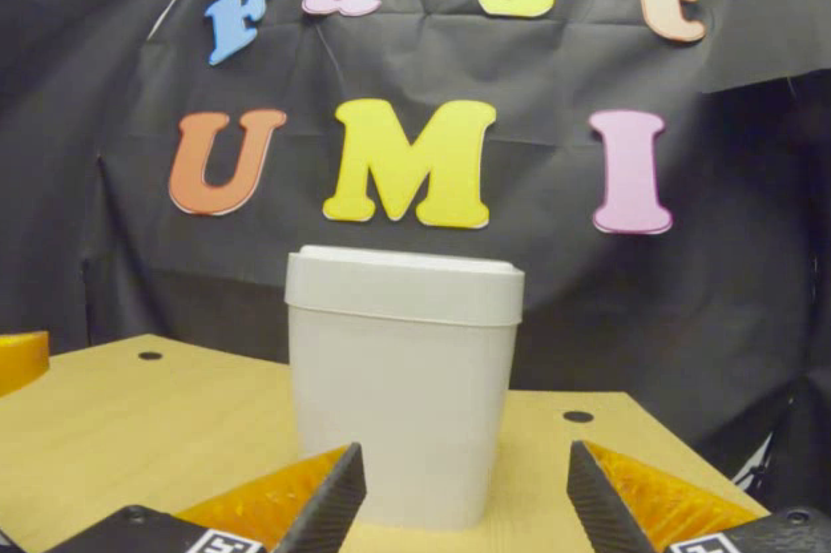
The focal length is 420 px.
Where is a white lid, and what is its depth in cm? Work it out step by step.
Pixel: (442, 289)
Edges: (288, 276), (521, 296)
Size in the image = sqrt((521 - 288)^2 + (296 - 276)^2) = 234 px
True size: about 18.4 cm
Distance = focal length * true size / size in the image = 420 * 18.4 / 234 = 33.0 cm
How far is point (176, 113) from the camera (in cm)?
87.5
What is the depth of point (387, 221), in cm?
87.0
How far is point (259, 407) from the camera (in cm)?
59.3
